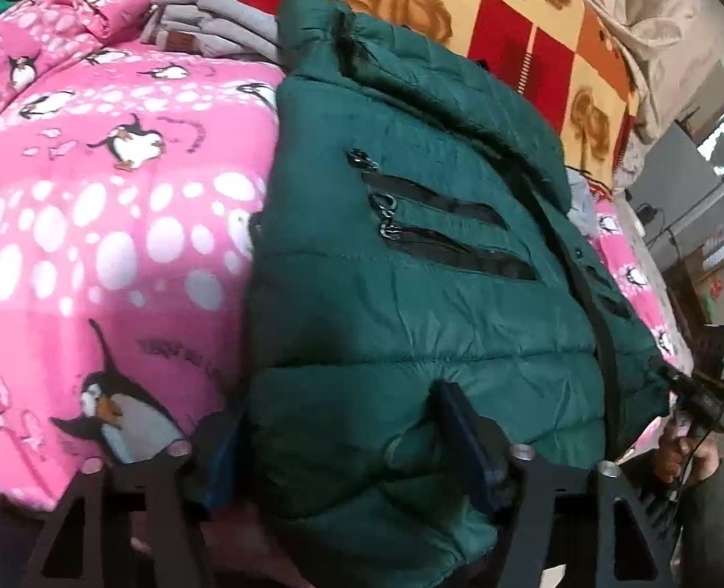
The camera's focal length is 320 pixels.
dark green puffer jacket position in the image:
406,293
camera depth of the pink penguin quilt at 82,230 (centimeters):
9
